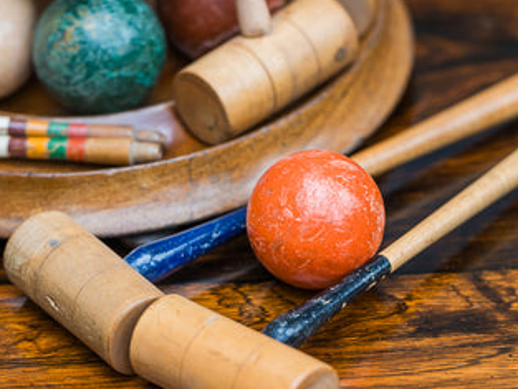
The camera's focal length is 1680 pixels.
Find the distance between the red striped stake at (28, 126) and the croquet ball at (315, 219).
A) 63 millimetres
B) 101 millimetres
C) 162 millimetres
D) 260 millimetres
B
What's the camera depth reading for the croquet ball at (315, 219)?
A) 887 millimetres
B) 479 millimetres
C) 1641 millimetres
D) 3036 millimetres
B
200 millimetres — is the green marbled ball at (98, 48) closer than that to the camera?
A) Yes
B) No
B
Where along the depth axis is the red striped stake at (28, 126), counting from the camera?
A) 521 millimetres
B) 286 millimetres
A
What's the depth to the spot at pixel (121, 151)?
A) 514 millimetres
B) 1117 millimetres
A
What's the range from the camera to the spot at pixel (2, 161)?
A) 771 millimetres
B) 521 millimetres
C) 1140 millimetres
B
Can you measure the spot at pixel (2, 161) to the green marbled ball at (98, 48)?
A) 26 millimetres
B) 46 millimetres
C) 81 millimetres
D) 141 millimetres
B
What's the camera's distance to the spot at pixel (159, 358)?
A) 455 millimetres
B) 286 millimetres
C) 180 millimetres
D) 113 millimetres
A
